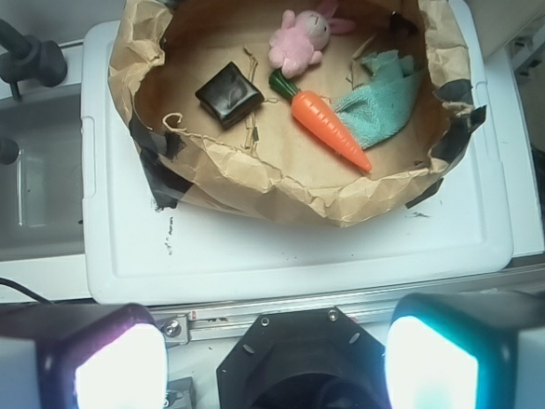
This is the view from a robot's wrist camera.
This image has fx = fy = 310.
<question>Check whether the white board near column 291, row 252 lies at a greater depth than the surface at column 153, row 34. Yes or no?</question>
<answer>yes</answer>
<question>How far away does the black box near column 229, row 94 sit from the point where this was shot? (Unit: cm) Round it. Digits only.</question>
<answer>28</answer>
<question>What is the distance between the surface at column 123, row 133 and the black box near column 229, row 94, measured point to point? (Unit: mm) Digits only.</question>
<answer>117</answer>
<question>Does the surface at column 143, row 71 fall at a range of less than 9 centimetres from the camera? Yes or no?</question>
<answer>no</answer>
